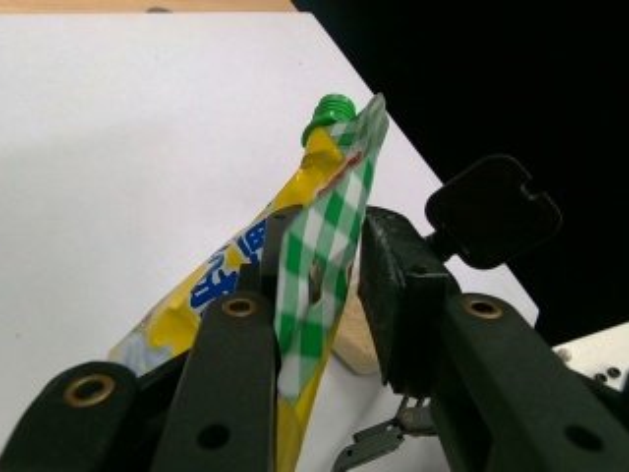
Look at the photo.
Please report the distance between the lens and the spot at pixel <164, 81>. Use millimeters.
349 millimeters
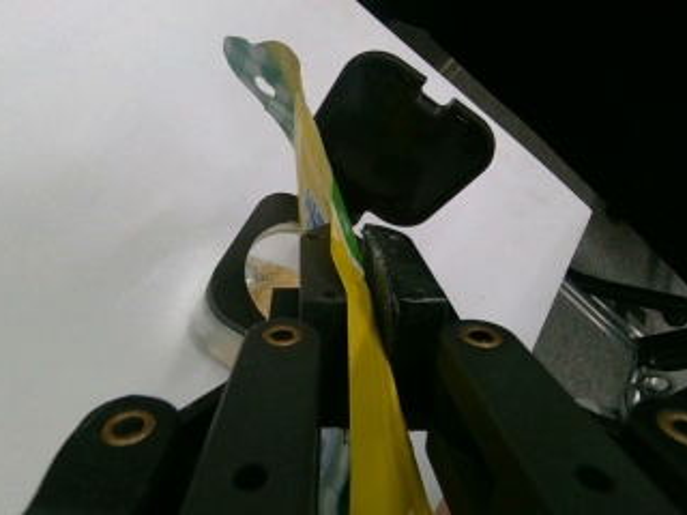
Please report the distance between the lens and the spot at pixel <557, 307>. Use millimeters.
1363 millimeters
